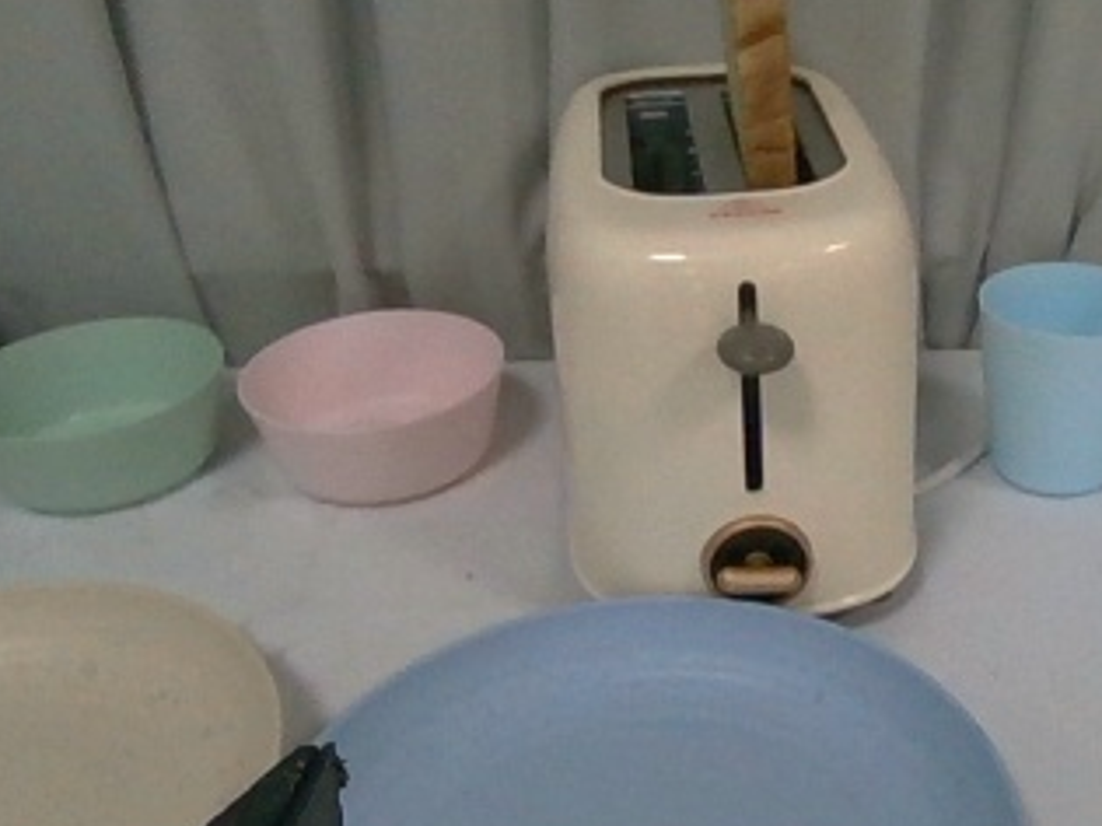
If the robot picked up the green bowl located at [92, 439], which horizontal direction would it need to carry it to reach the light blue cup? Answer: right
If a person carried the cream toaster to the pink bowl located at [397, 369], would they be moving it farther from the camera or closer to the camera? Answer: farther
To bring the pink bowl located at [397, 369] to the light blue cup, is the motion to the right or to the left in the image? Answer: right
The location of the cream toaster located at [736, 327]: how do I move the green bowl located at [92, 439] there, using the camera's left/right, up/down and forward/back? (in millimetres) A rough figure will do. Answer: right by 272, up by 36 and back by 136
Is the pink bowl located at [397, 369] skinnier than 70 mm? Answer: No.
